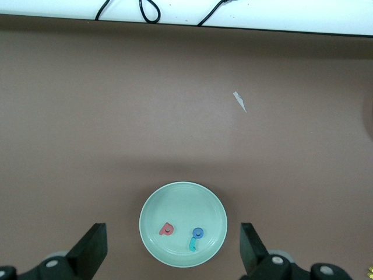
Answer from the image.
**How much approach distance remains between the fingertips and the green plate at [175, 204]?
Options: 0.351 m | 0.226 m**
0.351 m

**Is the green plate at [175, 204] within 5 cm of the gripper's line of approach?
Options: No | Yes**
No

